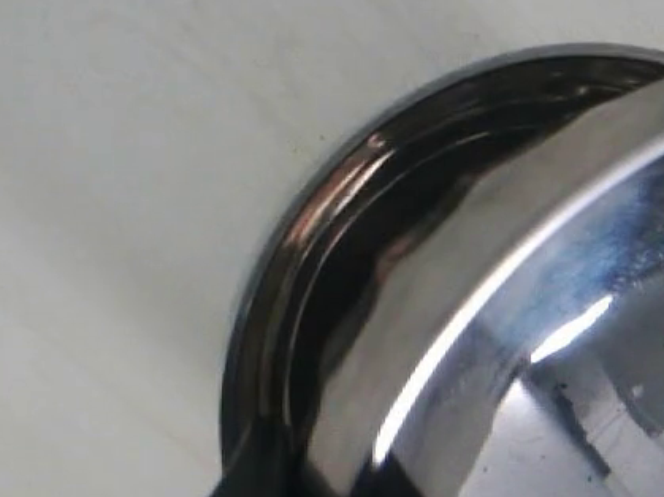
The z-distance from the camera to the spot at (216, 296) is 19.7 cm.
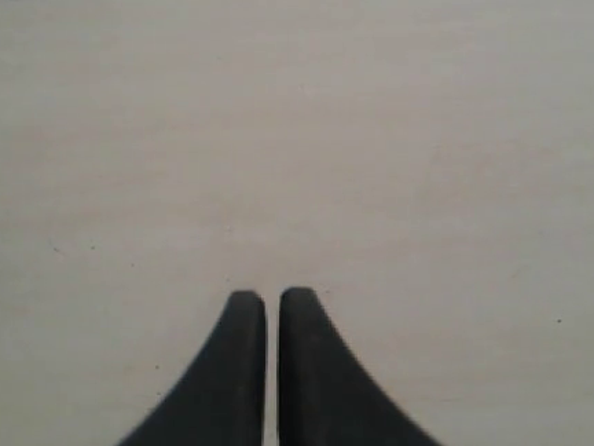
The z-distance from the camera to the spot at (204, 119) is 46.4 cm.
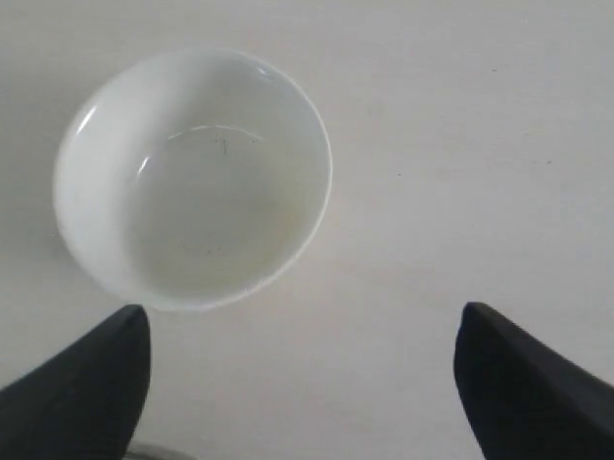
The z-distance from the camera to the spot at (363, 256) is 25.7 cm.
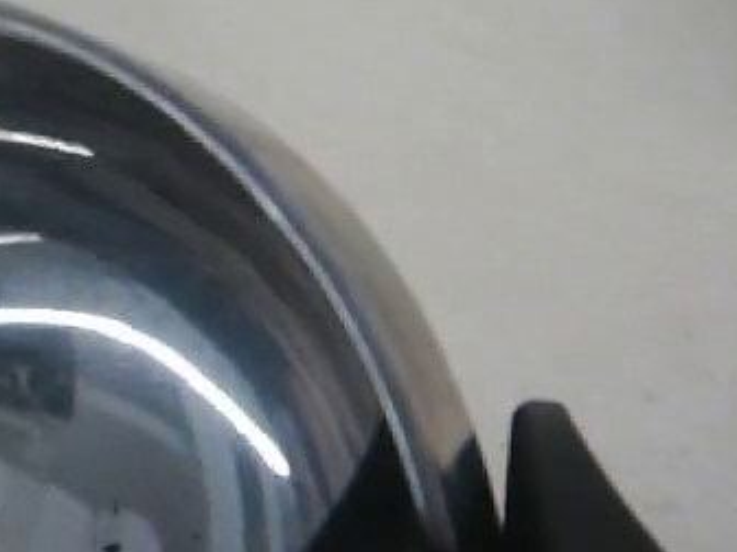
The z-distance from the camera to the spot at (499, 441) is 10.6 cm.
